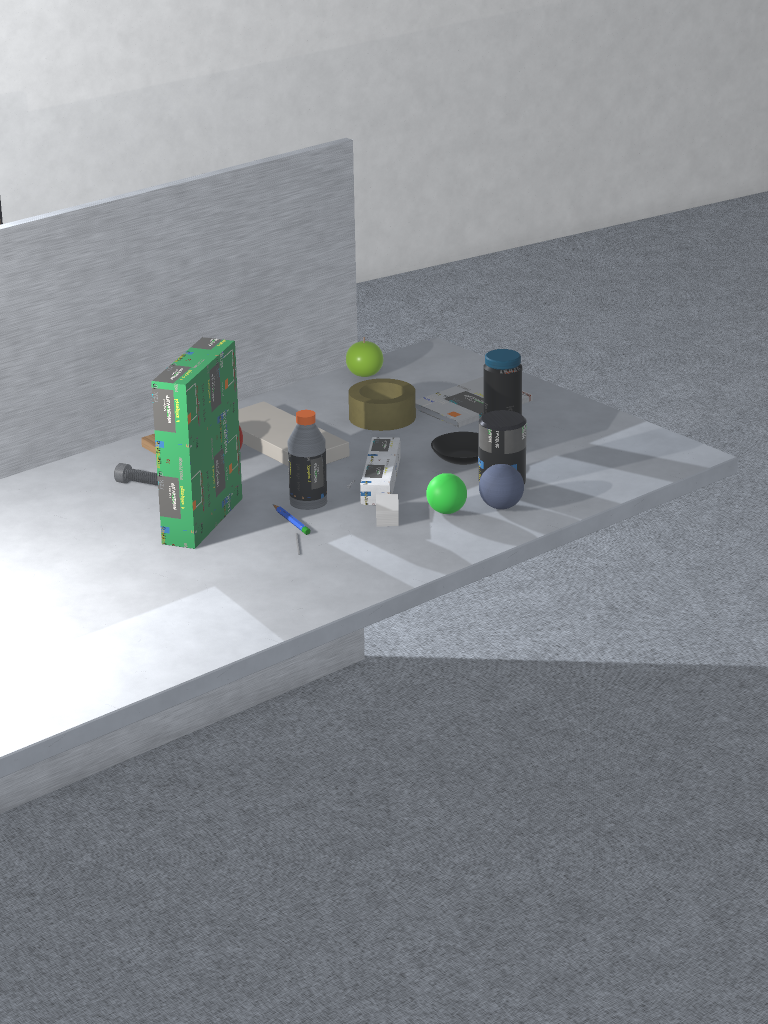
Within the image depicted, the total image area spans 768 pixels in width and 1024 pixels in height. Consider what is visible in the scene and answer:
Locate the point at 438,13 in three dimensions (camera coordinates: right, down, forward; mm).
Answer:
(155, -1418, 6576)

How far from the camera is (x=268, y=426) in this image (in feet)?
12.422

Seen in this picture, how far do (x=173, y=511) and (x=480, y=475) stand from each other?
50.3 cm

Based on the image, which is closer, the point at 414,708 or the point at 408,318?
the point at 414,708

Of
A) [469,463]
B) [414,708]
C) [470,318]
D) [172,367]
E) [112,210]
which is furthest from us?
[470,318]

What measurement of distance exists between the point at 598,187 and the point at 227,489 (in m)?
3.820

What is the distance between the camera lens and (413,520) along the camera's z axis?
3514mm

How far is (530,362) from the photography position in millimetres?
6174

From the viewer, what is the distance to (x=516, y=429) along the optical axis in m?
3.559

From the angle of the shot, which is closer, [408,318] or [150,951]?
[150,951]

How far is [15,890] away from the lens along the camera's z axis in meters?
3.993

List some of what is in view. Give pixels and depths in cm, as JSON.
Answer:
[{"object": "can", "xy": [502, 441], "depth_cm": 356.2}, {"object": "book", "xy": [458, 403], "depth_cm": 389.8}]

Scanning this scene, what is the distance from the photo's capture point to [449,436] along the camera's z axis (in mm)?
3748

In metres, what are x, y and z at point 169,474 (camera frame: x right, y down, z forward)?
(-0.315, -0.055, 3.397)

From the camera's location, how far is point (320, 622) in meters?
3.222

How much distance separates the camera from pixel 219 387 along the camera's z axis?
3.447m

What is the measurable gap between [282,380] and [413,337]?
81.16 inches

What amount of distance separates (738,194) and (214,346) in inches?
168.46
